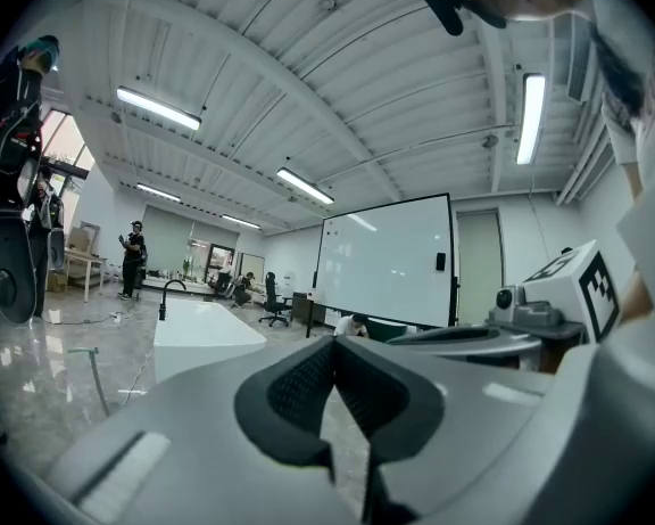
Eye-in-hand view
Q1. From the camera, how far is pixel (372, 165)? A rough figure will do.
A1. 2.1 m

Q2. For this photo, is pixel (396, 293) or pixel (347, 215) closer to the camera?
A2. pixel (396, 293)

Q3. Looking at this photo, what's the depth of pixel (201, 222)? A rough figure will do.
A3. 4.7 m

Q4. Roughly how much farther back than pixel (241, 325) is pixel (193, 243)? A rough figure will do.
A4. 3.2 m

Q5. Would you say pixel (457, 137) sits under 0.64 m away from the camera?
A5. no

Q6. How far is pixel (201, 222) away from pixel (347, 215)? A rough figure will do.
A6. 5.3 m

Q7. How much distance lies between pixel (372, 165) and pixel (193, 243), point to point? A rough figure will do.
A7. 5.4 m

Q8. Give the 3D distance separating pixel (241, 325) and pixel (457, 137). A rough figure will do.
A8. 2.7 m

